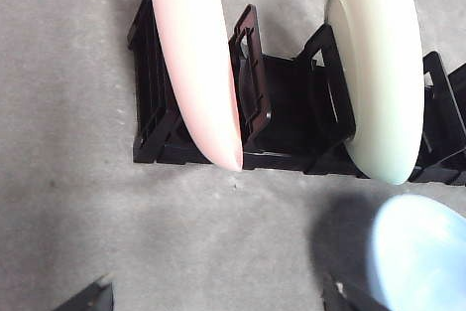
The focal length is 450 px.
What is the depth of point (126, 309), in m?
0.309
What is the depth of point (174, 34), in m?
0.244
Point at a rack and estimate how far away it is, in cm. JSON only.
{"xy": [291, 129], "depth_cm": 41.7}
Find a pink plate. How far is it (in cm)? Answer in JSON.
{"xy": [192, 40], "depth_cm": 24.3}
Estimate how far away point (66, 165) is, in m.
0.328
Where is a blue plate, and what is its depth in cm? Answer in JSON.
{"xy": [445, 288], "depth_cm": 38.2}
